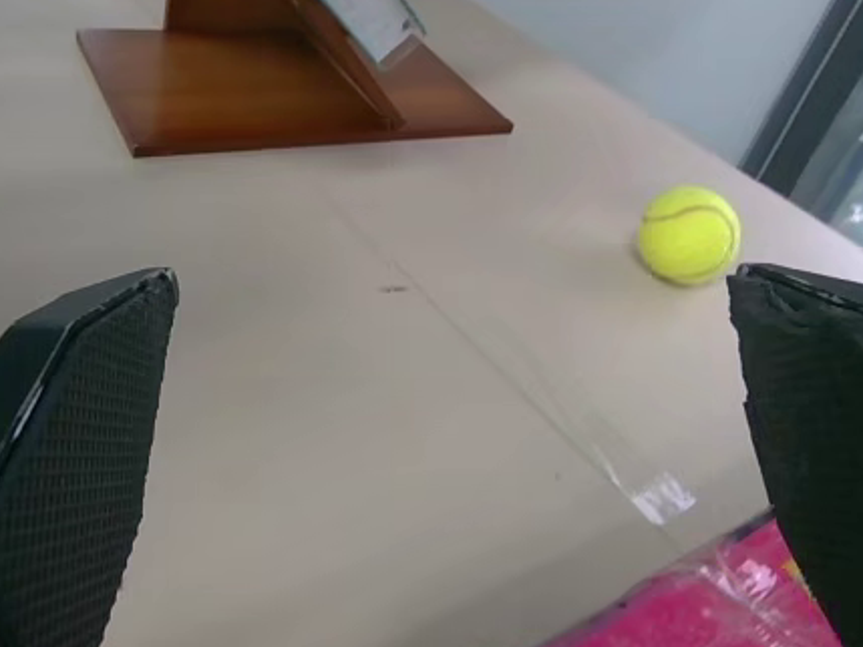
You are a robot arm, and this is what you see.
Query: Check whether the yellow ball at (686, 240) measures more than 0.11 m from side to side. Reply YES or NO.
Result: NO
